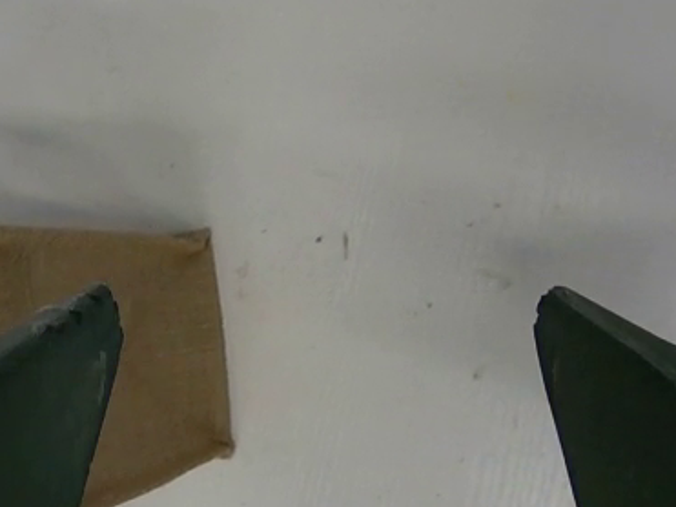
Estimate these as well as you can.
Relative to the camera, pixel x=201, y=144 sits at a depth of 16.8 inches.
Relative to the camera, pixel x=261, y=135 sits at a depth of 16.1 inches.
Relative to the camera, pixel x=452, y=436 sits at a depth of 14.6 inches.
Relative to the camera, pixel x=6, y=196 sits at a depth of 19.4 inches.
Relative to the camera, pixel x=605, y=10 sits at a depth of 13.0 inches.
Relative to the camera, pixel x=305, y=495 sits at a depth of 16.0 inches.
The straight-line distance between pixel x=6, y=196 and pixel x=605, y=10 is 15.8 inches.
Measured from the camera, pixel x=159, y=230 is 17.3 inches away.
